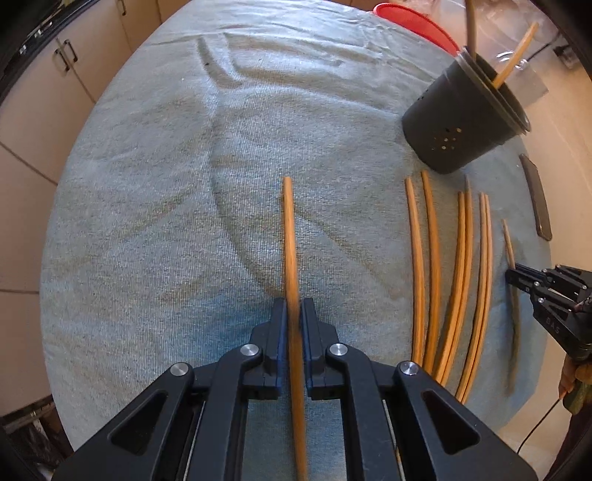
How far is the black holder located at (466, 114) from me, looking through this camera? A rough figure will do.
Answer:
10 centimetres
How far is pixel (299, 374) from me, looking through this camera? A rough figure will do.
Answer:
12 centimetres
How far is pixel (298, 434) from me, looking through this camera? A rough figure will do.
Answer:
11 centimetres
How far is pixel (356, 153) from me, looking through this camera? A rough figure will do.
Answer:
15 centimetres
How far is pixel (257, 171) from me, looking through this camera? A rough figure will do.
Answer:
14 centimetres
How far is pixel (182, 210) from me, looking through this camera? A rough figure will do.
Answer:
13 centimetres
